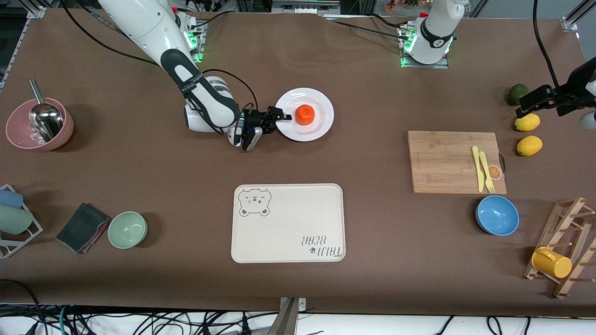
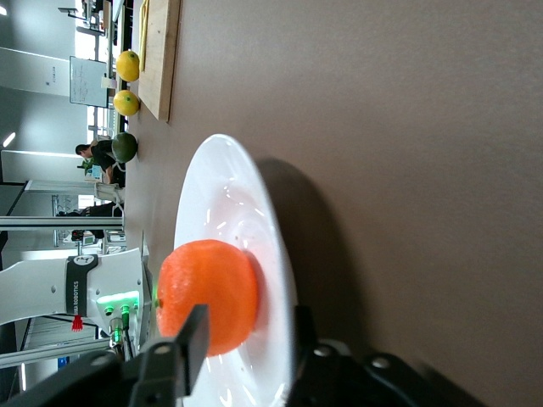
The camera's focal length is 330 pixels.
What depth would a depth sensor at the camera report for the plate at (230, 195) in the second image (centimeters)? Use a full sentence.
The distance between the camera and the plate at (230, 195) in the second image comes out to 23.9 cm.
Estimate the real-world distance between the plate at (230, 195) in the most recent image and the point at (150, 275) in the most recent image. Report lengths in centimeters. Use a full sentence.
The distance separating the plate at (230, 195) in the most recent image and the point at (150, 275) in the most recent image is roughly 51.2 cm.
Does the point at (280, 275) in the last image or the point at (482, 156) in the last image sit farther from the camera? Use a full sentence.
Looking at the point at (280, 275) in the last image and the point at (482, 156) in the last image, the one further back is the point at (280, 275) in the last image.
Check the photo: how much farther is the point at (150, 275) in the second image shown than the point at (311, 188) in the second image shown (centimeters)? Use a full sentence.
The additional distance from the camera to the point at (150, 275) in the second image shown, beyond the point at (311, 188) in the second image shown, is 49.7 cm.
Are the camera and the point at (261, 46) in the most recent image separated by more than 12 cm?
yep
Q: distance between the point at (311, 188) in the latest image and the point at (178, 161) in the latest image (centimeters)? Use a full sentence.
The actual distance between the point at (311, 188) in the latest image and the point at (178, 161) in the latest image is close to 32.6 cm.
